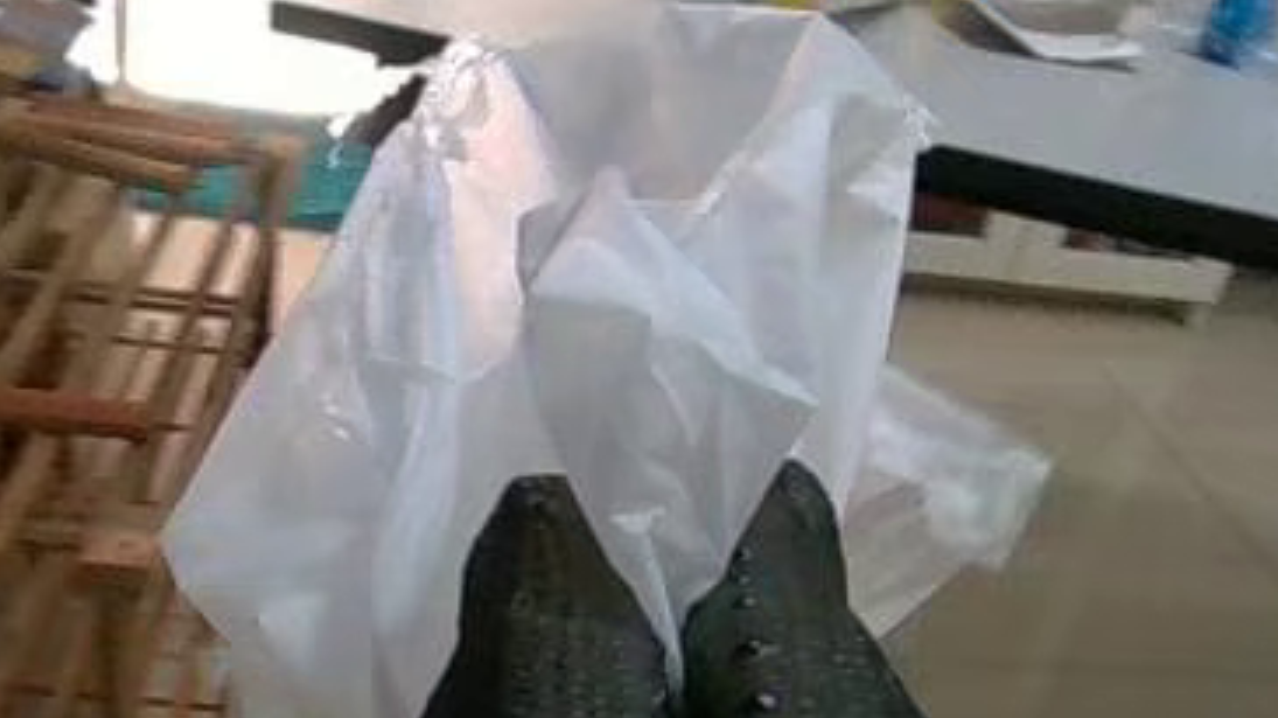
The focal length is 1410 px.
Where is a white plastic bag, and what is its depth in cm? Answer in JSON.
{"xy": [610, 309], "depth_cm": 8.7}
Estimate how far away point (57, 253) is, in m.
0.924
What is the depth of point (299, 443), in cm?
12.7
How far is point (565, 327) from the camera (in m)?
0.087
